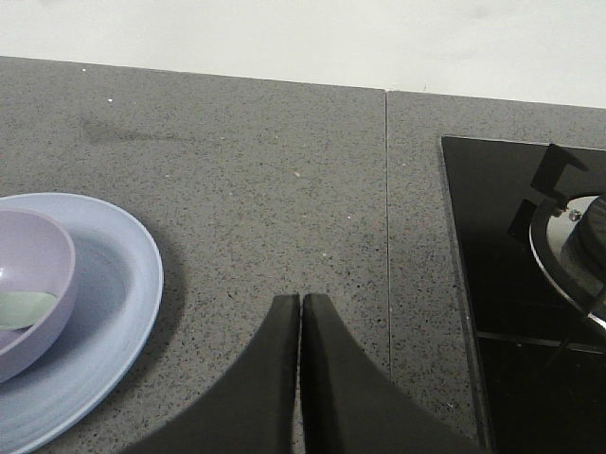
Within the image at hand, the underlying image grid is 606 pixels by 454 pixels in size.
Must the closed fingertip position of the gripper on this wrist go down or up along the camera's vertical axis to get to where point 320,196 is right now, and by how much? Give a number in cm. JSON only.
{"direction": "up", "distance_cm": 4.8}

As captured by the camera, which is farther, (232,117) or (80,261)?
(232,117)

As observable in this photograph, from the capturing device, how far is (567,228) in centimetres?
41.1

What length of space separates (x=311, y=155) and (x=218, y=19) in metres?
0.23

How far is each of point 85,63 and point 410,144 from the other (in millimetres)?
458

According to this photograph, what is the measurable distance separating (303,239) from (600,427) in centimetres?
24.3

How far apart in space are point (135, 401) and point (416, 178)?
0.33 meters

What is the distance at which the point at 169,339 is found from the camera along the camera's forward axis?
330 millimetres

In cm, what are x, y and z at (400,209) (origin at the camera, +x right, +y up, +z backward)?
(9.1, 0.5, -44.1)

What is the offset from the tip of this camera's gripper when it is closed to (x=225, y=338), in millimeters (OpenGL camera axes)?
(-55, -57, -211)

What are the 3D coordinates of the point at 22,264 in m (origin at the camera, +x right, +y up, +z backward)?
(-0.213, -0.037, -0.358)

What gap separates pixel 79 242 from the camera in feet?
1.25

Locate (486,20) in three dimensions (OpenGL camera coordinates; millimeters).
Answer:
(213, 228, -548)

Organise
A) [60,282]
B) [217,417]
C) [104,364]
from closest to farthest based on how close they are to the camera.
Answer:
[217,417], [104,364], [60,282]

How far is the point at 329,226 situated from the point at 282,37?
0.964 ft

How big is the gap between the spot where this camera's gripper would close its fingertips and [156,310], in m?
0.22

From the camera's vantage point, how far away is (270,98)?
589 millimetres

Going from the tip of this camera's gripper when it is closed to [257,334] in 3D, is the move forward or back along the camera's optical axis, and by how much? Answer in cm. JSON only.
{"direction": "back", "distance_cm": 2.7}

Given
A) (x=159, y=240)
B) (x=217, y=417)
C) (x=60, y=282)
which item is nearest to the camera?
(x=217, y=417)

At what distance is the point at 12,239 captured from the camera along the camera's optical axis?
0.36 m

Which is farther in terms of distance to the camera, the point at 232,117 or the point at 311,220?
the point at 232,117

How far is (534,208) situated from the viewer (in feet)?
1.45

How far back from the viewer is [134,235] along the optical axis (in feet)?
1.22

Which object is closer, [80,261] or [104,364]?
[104,364]

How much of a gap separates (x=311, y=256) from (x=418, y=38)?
1.101 ft

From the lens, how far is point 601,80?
0.57m

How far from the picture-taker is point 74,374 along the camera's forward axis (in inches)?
11.66
